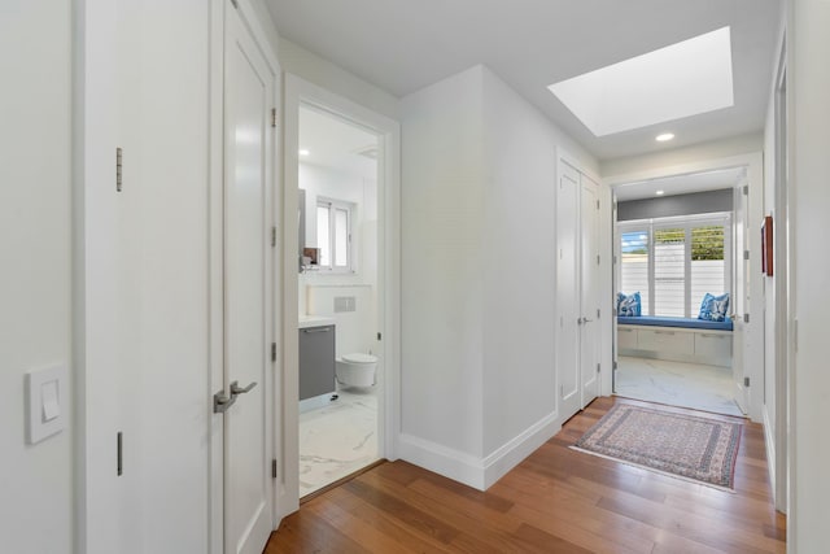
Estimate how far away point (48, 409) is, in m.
0.656
